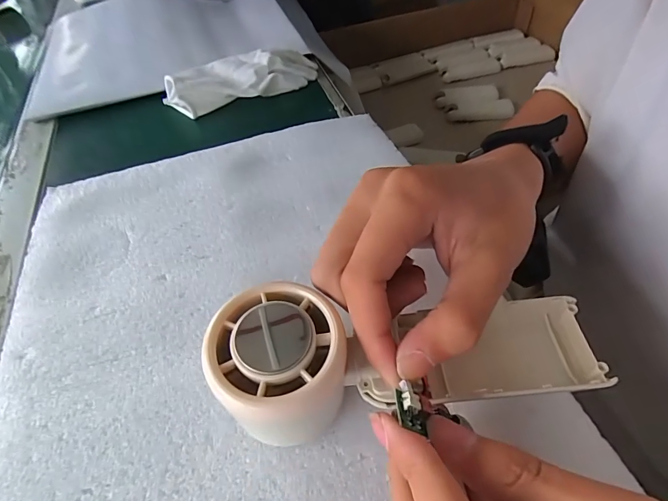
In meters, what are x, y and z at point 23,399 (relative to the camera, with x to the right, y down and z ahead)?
(-0.158, 0.076, 0.199)

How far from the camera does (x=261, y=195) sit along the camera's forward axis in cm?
28.8

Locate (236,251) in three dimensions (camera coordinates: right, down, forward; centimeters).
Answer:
(-6.3, 0.1, 25.2)

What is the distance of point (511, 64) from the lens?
0.737 m

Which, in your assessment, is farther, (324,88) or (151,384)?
(324,88)

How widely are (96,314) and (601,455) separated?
0.874 ft

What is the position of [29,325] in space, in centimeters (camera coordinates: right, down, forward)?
(-17.7, 4.3, 22.8)

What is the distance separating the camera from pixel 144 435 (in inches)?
7.20

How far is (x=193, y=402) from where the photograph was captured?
0.624 feet

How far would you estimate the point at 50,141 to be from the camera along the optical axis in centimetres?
40.6

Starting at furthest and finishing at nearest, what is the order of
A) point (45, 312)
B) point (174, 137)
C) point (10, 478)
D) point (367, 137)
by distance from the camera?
point (174, 137) → point (367, 137) → point (45, 312) → point (10, 478)

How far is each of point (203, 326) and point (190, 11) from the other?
582 mm

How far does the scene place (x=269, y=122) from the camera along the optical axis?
16.66 inches

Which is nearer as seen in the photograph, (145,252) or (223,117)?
(145,252)

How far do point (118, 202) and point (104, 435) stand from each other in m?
0.179

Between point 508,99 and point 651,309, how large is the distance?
53.2cm

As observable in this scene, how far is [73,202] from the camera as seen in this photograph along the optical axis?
303mm

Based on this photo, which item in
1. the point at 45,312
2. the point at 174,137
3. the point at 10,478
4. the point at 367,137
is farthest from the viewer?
the point at 174,137

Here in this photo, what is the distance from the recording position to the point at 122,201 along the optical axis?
0.985 ft

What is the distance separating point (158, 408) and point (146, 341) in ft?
0.132

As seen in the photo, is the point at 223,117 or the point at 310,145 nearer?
the point at 310,145

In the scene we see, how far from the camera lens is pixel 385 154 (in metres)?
0.311

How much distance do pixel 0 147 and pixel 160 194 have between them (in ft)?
0.830
